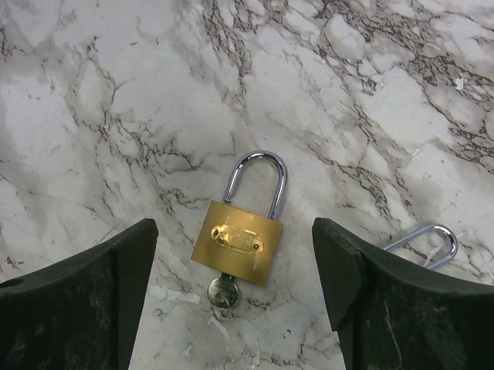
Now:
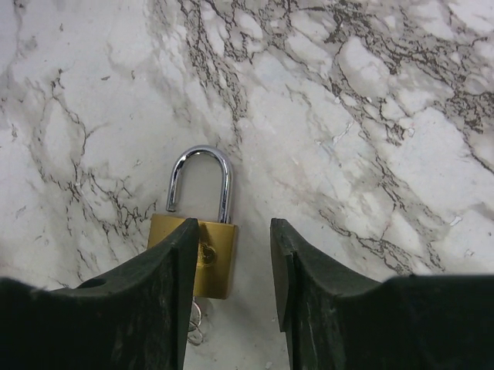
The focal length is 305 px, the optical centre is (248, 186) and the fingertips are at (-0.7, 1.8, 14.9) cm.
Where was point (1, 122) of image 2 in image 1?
[42, 78]
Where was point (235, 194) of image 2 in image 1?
[240, 133]
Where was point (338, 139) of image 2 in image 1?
[324, 90]
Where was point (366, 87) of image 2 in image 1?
[346, 51]
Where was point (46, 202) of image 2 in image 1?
[78, 141]
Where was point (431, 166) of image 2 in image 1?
[397, 111]
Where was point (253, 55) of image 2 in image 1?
[257, 27]
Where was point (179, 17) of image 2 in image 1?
out of view
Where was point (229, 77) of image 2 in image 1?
[237, 43]
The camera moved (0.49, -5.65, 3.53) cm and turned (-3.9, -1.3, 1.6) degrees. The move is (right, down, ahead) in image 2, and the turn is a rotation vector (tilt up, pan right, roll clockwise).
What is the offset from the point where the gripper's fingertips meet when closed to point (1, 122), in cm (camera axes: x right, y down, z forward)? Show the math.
Same point in image 1: (42, 78)
Lens distortion: small
With the camera's turn undone = (42, 78) rotated by (3.9, 1.3, -1.6) degrees = (43, 62)
Disparity in y = 62 - 122 = -60 px
Pixels from centre = 62 - 186 = -124 px
Depth = (focal length × move down - pixels from centre × move ahead) / disparity = (305 × (-5.65) - (-124) × 3.53) / (-60) = (-1723.25 - (-437.72)) / (-60) = -1285.53 / (-60) = 21.4 cm
Right of the camera ≈ -17.6 cm
Down from the camera ≈ -4.5 cm
Offset = (right, down, depth) - fingertips = (-17.6, -4.5, 21.4) - (-0.7, 1.8, 14.9) = (-16.9, -6.3, 6.5) cm
Between the fingers? no
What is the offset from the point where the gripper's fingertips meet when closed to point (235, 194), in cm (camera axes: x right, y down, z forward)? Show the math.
Same point in image 1: (240, 133)
Lens distortion: small
With the camera's turn undone = (240, 133) rotated by (3.9, 1.3, -1.6) degrees = (245, 112)
Disparity in y = 112 - 194 = -82 px
Pixels from centre = 112 - 186 = -74 px
Depth = (focal length × move down - pixels from centre × move ahead) / disparity = (305 × (-5.65) - (-74) × 3.53) / (-82) = (-1723.25 - (-261.22)) / (-82) = -1462.03 / (-82) = 17.8 cm
Right of the camera = (x - centre x) × depth / focal length = (235 - 248) × 17.8 / 305 = -0.8 cm
Down from the camera = (y - centre y) × depth / focal length = (194 - 186) × 17.8 / 305 = 0.5 cm
Offset = (right, down, depth) - fingertips = (-0.8, 0.5, 17.8) - (-0.7, 1.8, 14.9) = (-0.1, -1.3, 2.9) cm
Between the fingers? no
